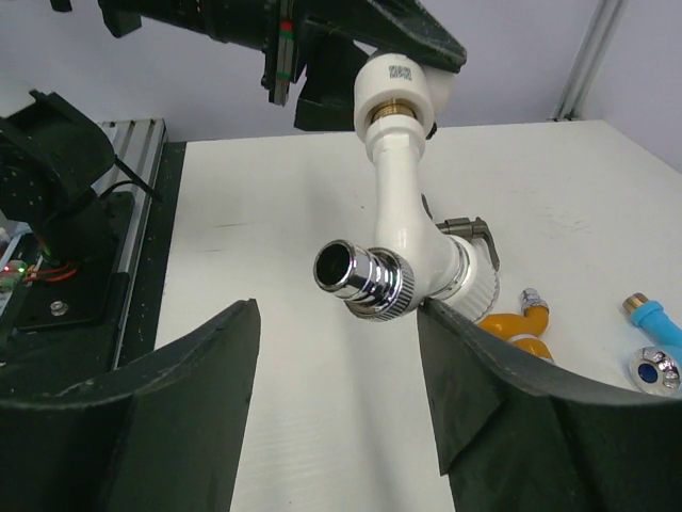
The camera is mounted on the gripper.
Suppose a tracker confused the two and placed the fitting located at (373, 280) at the orange faucet's location. In the image, is its error toward the right or left? Right.
From the viewpoint of someone facing the lens, which side is the fitting on when compared to the orange faucet, left or right? Right.
